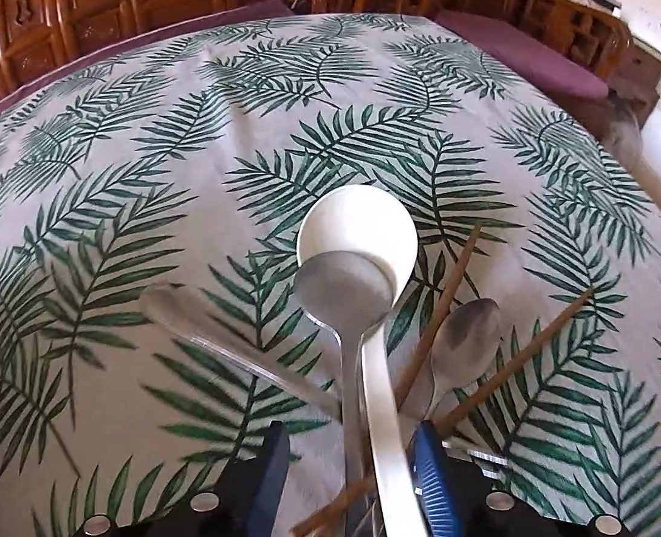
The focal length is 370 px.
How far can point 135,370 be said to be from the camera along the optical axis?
0.483 feet

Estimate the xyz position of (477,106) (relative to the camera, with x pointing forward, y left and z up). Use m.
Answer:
(0.309, -0.132, 0.158)

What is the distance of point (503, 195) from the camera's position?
0.230m

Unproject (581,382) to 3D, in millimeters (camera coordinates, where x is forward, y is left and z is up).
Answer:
(151, -127, -52)

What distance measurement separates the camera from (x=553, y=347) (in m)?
0.162

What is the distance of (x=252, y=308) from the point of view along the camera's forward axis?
6.62 inches

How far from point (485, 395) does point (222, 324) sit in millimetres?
122

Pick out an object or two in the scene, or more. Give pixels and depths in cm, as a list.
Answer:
- metal spoon (345,289): 16.0 cm
- white ceramic spoon (357,228): 17.5 cm

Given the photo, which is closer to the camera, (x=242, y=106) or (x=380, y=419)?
(x=380, y=419)

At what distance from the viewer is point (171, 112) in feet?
0.914

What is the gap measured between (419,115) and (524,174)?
0.094 meters

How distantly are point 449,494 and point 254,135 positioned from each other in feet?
0.817

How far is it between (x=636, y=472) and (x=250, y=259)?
23.0cm

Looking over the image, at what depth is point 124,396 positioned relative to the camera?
0.140 metres

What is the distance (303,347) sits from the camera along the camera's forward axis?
15.8cm

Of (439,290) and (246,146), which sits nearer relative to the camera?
(439,290)

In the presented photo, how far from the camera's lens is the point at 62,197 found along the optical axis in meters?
0.220

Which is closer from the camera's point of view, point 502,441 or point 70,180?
point 502,441
